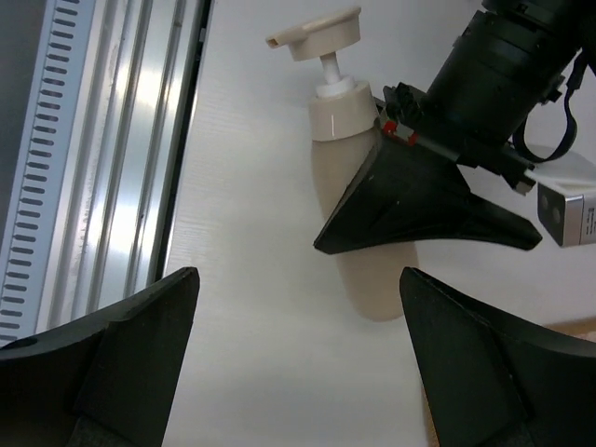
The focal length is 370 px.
> From the camera, how far is the point at 184,287?
around 132 millimeters
> Camera-to-point at 352,98 range?
around 207 millimeters
> please estimate depth for the point at 185,182
around 339 millimeters
